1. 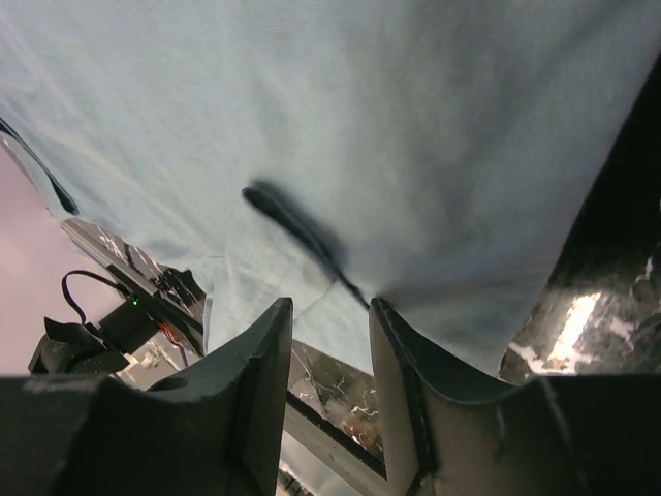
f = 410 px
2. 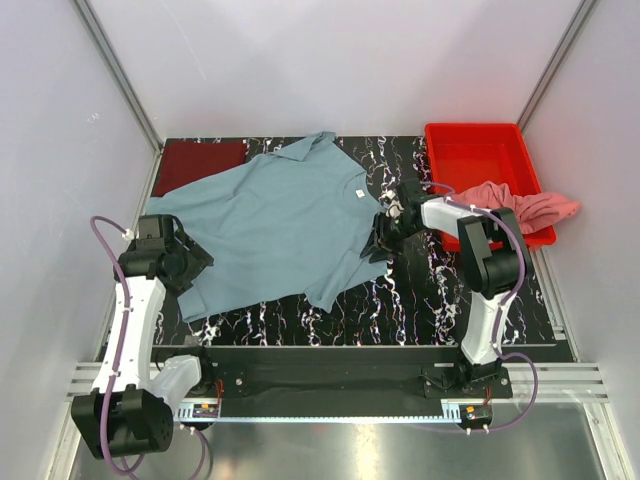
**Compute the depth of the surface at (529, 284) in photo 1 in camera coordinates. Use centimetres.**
10.5

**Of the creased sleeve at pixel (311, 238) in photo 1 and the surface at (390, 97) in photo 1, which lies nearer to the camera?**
surface at (390, 97) in photo 1

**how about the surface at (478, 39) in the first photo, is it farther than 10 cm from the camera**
no

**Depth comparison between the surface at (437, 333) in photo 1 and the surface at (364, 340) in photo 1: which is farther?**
surface at (364, 340) in photo 1

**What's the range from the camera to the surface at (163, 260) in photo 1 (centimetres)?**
32.0

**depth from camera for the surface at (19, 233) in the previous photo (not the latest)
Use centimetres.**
68.2

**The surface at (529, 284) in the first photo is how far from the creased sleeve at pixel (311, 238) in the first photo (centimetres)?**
7.9

